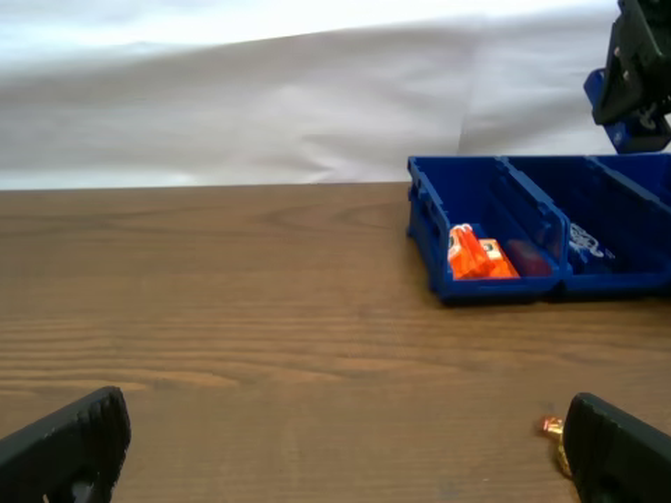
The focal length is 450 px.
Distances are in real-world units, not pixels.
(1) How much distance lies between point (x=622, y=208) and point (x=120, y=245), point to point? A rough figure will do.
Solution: 50 centimetres
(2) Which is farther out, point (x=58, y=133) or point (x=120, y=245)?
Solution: point (x=58, y=133)
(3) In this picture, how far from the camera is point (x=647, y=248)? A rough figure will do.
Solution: 39 centimetres
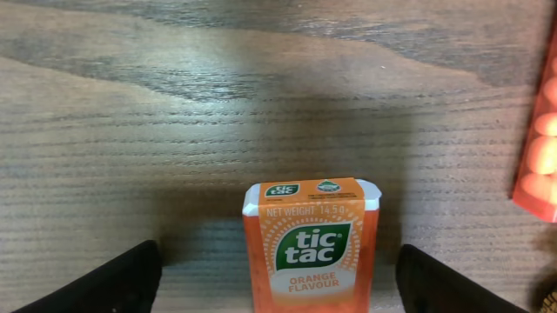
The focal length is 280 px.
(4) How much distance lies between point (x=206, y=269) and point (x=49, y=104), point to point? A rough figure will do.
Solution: 7 centimetres
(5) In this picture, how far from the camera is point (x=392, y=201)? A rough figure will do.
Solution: 9 centimetres
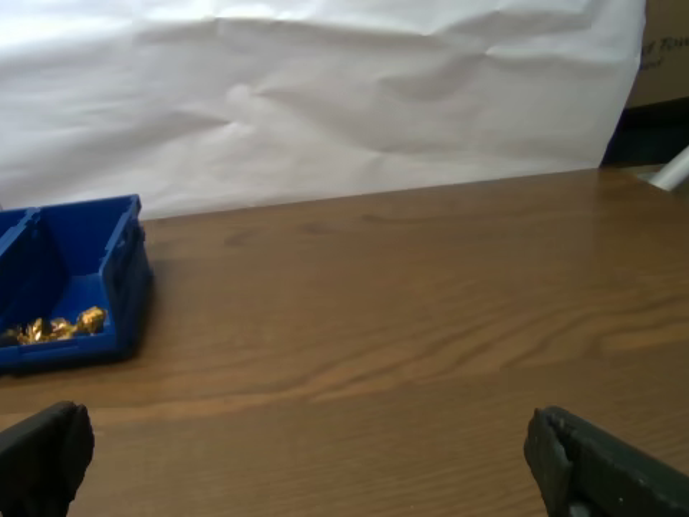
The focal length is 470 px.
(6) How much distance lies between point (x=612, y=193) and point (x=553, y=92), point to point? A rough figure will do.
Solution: 15 centimetres
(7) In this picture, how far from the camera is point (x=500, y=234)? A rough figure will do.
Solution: 53 centimetres
